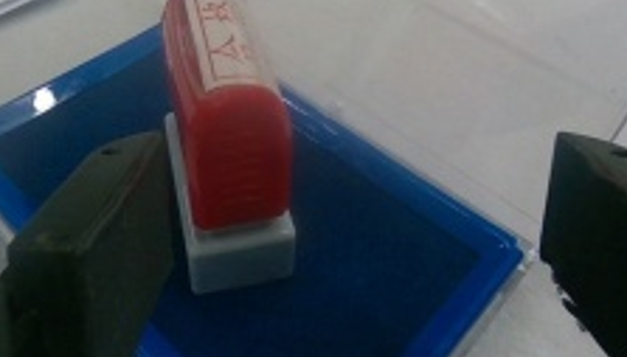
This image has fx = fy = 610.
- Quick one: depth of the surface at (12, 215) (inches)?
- 5.8 in
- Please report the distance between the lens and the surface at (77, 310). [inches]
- 2.7 in
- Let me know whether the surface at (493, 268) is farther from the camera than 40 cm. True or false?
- False
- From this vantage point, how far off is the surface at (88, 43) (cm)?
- 21.3 cm
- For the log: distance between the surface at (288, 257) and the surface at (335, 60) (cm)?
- 9.6 cm
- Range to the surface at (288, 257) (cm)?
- 14.0 cm
